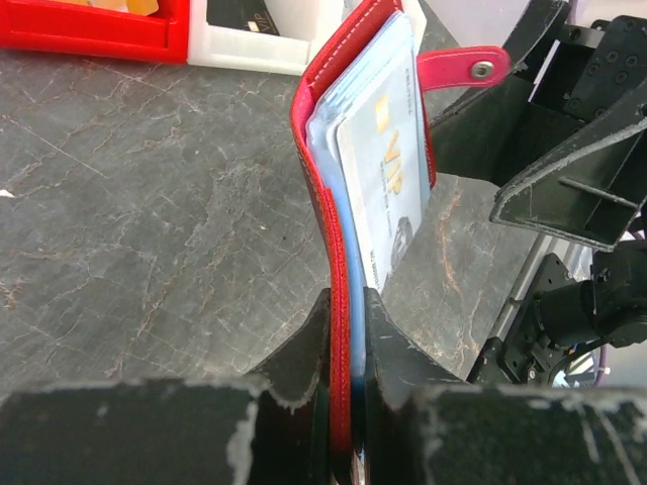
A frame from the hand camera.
please estimate depth for pixel <3, 130>
Roughly is fine. Say it as you would aloud.
Eleven inches.
What is the Euclidean distance between pixel <534, 257> and pixel <364, 331>? Roughly is fine. Say it as you would aloud.
Nineteen inches.
Judging from the image, how far is pixel <641, 83> from pixel <268, 42>? Roughly is fine. Say it as you would aloud.
Eleven inches.
Need depth of pixel <283, 101> from the camera. Roughly is fine. Say it as you would aloud.
Sixteen inches.
